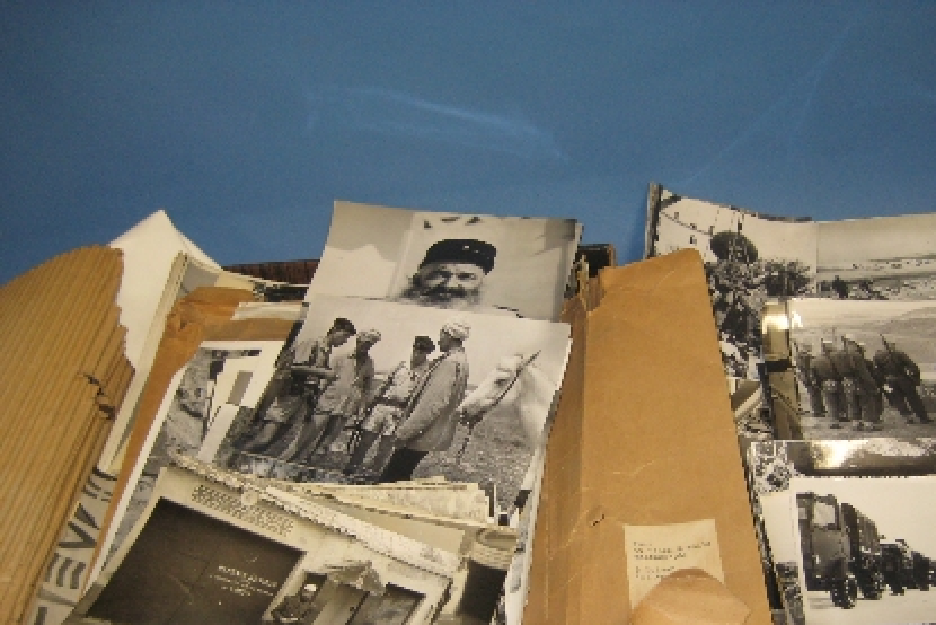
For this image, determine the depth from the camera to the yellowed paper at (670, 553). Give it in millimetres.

About 868 millimetres

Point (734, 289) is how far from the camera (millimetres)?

About 1086 millimetres

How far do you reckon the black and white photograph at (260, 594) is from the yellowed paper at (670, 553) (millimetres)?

About 261 millimetres

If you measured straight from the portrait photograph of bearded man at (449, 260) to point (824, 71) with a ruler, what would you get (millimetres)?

About 349 millimetres

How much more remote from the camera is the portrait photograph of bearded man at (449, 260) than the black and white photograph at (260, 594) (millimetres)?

About 244 millimetres

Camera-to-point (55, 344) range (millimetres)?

About 983 millimetres

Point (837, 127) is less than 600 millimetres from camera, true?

Nope

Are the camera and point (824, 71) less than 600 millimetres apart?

Nope

